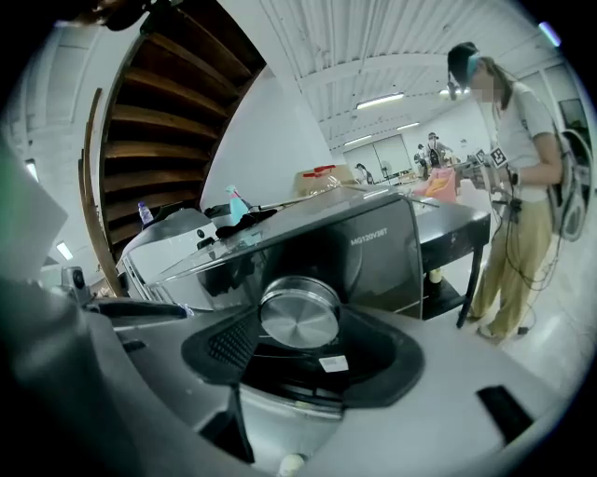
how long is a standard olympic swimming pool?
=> an olympic swimming pool is 50 meters long.
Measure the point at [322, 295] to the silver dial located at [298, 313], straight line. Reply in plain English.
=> 21 mm
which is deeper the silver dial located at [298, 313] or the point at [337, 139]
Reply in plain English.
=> It would be the point at [337, 139].
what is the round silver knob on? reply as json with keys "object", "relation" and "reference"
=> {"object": "round silver knob", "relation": "on", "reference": "dark glossy panel"}
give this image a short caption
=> gripper facing a round silver knob
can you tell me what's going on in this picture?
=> a fisheye view from a gripper shows a round silver knob on a dark glossy panel up close, with a wooden staircase on the left and a person in a cap standing on the right in a bright white room.
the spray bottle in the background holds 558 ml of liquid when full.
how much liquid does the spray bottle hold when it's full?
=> the spray bottle holds 558 ml when full.
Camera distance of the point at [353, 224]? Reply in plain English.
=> The depth is 88 mm.
